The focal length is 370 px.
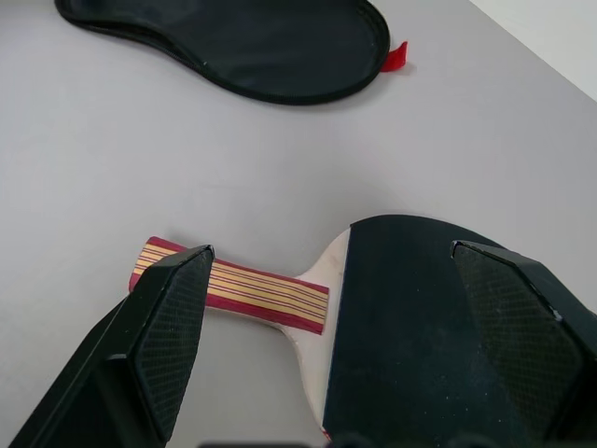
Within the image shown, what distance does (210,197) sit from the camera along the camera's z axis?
206 mm

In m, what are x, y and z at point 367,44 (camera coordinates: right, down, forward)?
(0.061, -0.150, 0.305)

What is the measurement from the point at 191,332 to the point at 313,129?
0.630 feet

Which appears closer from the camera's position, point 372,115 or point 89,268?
point 89,268

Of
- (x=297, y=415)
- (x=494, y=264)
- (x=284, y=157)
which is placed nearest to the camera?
(x=494, y=264)

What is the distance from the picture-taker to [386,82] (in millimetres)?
293

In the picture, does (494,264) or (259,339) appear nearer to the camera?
(494,264)

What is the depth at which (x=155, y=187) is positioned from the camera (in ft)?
0.67

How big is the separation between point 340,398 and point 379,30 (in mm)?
295

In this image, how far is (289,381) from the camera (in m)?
0.17

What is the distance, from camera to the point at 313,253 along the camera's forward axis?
20.3 cm

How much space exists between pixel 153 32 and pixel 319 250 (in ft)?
0.63

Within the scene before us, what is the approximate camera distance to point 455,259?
0.10 m

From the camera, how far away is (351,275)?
0.18 m

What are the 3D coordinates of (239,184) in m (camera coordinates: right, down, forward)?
(-0.032, -0.023, 0.215)

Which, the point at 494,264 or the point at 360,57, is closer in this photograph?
the point at 494,264

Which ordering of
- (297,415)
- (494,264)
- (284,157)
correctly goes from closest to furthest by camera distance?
(494,264), (297,415), (284,157)

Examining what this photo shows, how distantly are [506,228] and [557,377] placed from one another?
20.2cm

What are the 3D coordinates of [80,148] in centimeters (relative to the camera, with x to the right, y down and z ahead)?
(-12.1, -4.3, 20.6)

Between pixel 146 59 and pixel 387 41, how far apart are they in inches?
7.63

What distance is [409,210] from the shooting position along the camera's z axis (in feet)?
0.76

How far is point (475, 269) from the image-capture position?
0.09 meters

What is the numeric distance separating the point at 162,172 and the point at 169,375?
15.9cm
